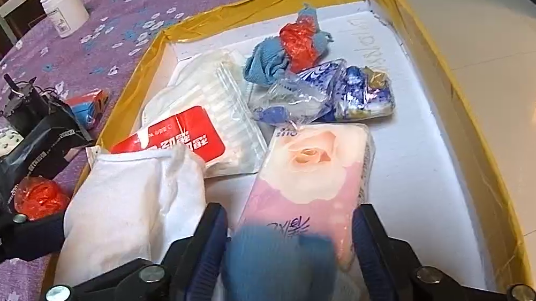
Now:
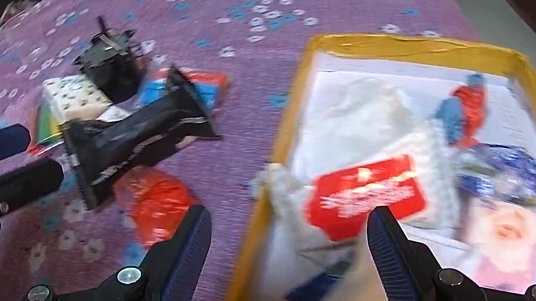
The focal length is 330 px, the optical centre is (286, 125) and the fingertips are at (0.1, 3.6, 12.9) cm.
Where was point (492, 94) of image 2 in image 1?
[347, 23]
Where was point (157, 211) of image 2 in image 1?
[34, 207]
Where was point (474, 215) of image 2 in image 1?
[272, 147]
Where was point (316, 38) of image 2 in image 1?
[162, 32]
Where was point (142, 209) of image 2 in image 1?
[26, 208]
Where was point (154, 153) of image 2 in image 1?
[50, 168]
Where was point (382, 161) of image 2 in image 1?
[164, 119]
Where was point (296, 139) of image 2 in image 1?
[137, 124]
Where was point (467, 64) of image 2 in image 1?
[315, 3]
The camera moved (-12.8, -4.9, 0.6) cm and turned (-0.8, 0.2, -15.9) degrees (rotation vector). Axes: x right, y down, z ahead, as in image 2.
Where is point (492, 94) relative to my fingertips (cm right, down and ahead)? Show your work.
Match in image 1: (347, 23)
Lens distortion: too large to triangulate
Depth ≈ 28.6 cm
Right of the camera ≈ 20.8 cm
Down from the camera ≈ -3.1 cm
Offset = (right, down, depth) − fingertips = (20.8, -3.1, 28.6) − (0.1, 3.6, 12.9) = (20.7, -6.7, 15.7) cm
Is that point where the fingertips would close? no
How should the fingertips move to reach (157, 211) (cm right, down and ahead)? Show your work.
Match in image 1: (34, 207)
Lens distortion: too large to triangulate
Depth ≈ 19.0 cm
Right of the camera ≈ -8.1 cm
Down from the camera ≈ 5.4 cm
Offset = (right, down, depth) − fingertips = (-8.1, 5.4, 19.0) − (0.1, 3.6, 12.9) = (-8.2, 1.8, 6.1) cm
Is that point where the fingertips would close? no
